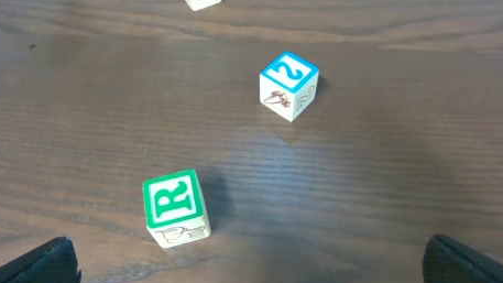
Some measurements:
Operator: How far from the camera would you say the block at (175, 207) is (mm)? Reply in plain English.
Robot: In camera coordinates, the block at (175, 207) has a depth of 187 millimeters.
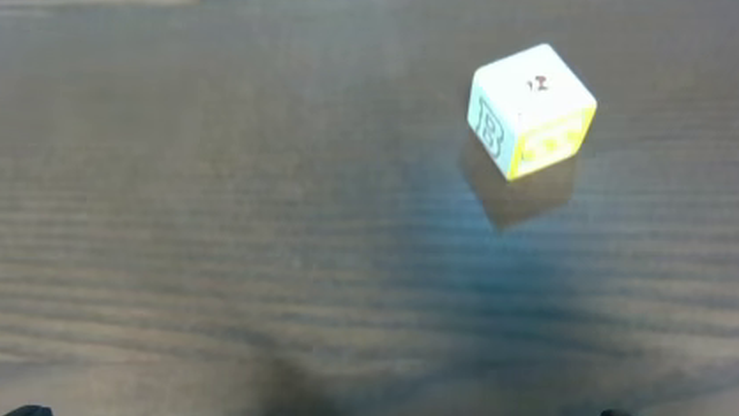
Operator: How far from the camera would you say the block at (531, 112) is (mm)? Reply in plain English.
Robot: In camera coordinates, the block at (531, 112) has a depth of 190 millimeters.
